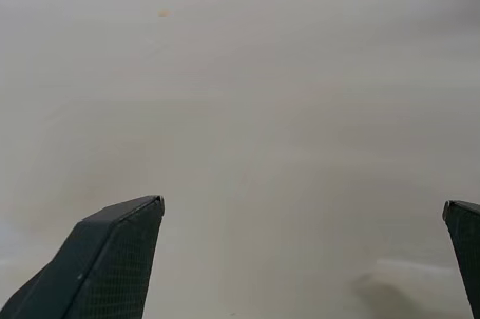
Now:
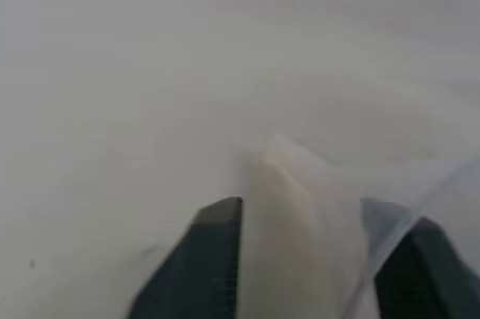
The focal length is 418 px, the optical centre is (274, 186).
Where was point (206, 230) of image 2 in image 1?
on the gripper
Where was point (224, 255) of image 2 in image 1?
on the gripper
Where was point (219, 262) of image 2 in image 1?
on the gripper
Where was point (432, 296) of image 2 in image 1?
on the gripper
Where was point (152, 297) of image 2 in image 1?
on the gripper
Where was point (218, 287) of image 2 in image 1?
on the gripper
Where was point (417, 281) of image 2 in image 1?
on the gripper
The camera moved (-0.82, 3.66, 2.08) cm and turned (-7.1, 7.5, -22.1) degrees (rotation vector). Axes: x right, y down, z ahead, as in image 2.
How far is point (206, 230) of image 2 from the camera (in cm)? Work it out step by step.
Same point in image 1: it moves with the camera, so can't triangulate
Estimated depth: about 7.6 cm
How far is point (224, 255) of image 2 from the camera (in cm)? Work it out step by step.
Same point in image 1: it moves with the camera, so can't triangulate
Estimated depth: about 7.0 cm
